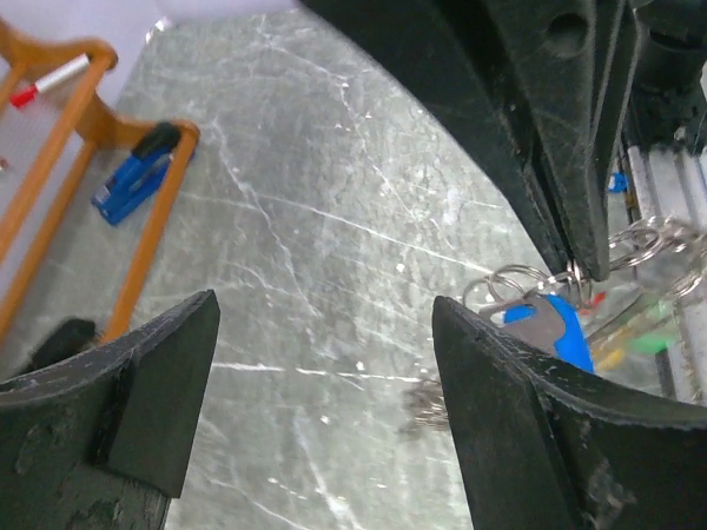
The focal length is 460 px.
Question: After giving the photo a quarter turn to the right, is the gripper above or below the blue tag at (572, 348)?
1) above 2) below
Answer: 1

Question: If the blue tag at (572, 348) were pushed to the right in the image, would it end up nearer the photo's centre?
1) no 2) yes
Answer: 1

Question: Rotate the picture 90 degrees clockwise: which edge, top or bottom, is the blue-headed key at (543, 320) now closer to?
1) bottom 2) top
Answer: 1

